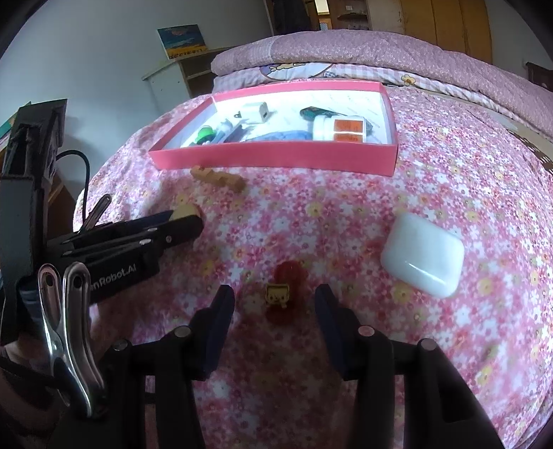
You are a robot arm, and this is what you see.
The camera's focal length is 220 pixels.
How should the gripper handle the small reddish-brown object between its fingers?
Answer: Close the fingers gently around its sides and lift it slowly so it doesn't slip.
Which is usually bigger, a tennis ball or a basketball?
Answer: A basketball
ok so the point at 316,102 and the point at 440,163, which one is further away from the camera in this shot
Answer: The point at 316,102
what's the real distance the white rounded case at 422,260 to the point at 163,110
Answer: About 173.4 centimetres
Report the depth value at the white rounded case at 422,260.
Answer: About 10.3 centimetres
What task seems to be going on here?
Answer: Picking up small items from a bed
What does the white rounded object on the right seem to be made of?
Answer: It seems to be made of smooth, glossy plastic.
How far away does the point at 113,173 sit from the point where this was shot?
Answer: About 29.9 centimetres
